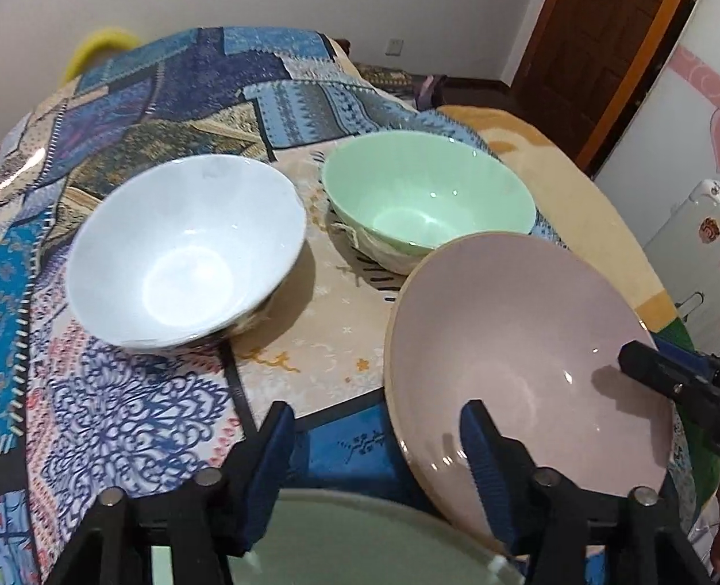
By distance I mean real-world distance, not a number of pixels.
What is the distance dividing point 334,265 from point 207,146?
213 mm

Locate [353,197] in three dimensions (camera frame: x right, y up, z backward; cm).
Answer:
(-0.5, 6.7, -24.2)

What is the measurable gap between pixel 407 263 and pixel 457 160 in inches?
4.70

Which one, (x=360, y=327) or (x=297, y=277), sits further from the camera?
(x=297, y=277)

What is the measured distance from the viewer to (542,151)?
0.930ft

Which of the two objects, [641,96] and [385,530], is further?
[641,96]

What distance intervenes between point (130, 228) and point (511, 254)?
0.756 feet

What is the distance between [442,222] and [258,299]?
0.545 ft

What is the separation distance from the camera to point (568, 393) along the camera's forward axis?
0.552 feet

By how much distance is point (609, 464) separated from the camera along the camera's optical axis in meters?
0.128

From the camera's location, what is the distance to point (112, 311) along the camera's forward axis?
0.530 ft

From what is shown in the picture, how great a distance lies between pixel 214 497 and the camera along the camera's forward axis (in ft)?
0.214

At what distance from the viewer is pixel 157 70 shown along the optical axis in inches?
17.32

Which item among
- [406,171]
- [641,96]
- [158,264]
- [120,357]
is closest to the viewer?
[120,357]

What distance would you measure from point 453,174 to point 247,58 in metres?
0.403

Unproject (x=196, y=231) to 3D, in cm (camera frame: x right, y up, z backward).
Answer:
(-11.1, 4.3, -22.1)

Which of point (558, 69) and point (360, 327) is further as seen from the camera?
point (558, 69)

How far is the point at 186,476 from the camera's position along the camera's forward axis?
0.130 m

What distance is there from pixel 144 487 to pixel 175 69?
1.915 ft

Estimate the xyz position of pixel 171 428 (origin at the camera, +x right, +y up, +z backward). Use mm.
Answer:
(-90, -62, -140)

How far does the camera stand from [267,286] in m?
0.157

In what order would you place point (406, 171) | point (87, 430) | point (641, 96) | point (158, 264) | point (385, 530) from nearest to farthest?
point (385, 530), point (87, 430), point (158, 264), point (406, 171), point (641, 96)

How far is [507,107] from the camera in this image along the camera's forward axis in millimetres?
1787
